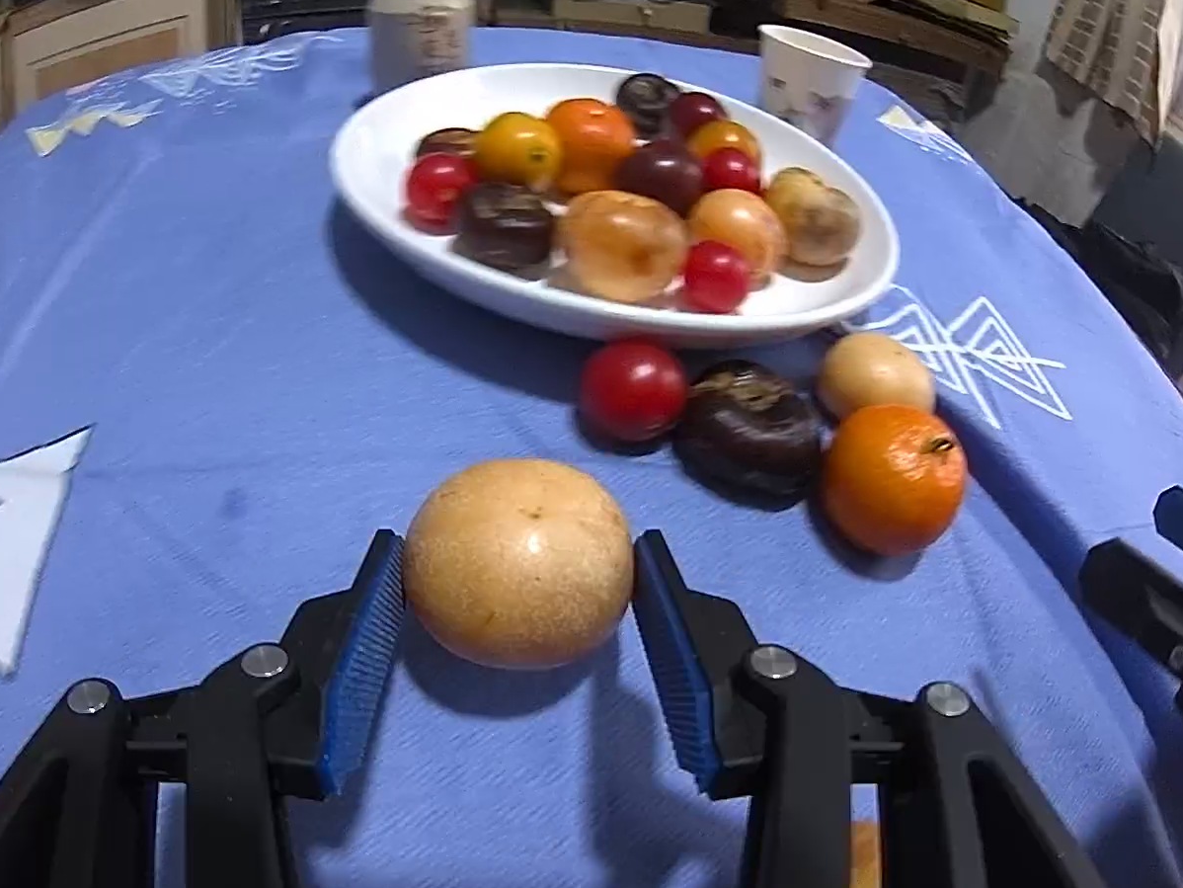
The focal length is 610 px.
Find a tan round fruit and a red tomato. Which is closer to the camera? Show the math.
Tan round fruit: pixel (516, 550), depth ≈ 10.2 cm
Red tomato: pixel (632, 381), depth ≈ 16.6 cm
Compare the depths: 10.2 < 16.6
Closer: tan round fruit
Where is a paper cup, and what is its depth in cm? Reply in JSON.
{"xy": [813, 78], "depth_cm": 29.0}
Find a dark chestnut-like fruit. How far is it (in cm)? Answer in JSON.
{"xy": [748, 430], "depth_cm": 16.0}
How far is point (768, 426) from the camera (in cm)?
16.0
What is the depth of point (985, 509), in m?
0.17
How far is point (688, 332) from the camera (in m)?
0.17
